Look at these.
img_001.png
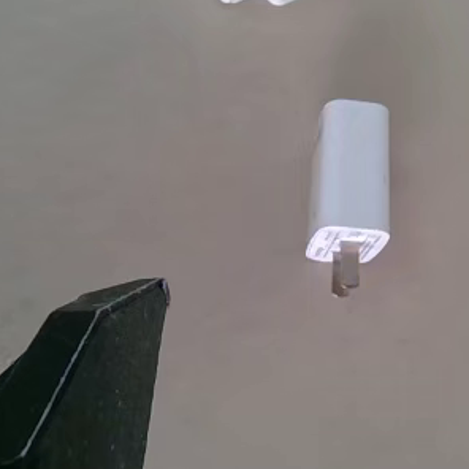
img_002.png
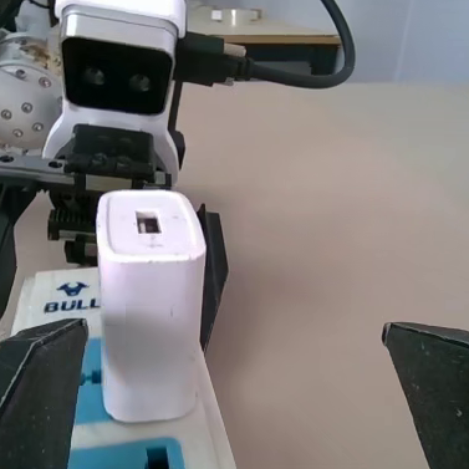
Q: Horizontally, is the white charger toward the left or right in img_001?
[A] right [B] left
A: A
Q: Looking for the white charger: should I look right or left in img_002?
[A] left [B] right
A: A
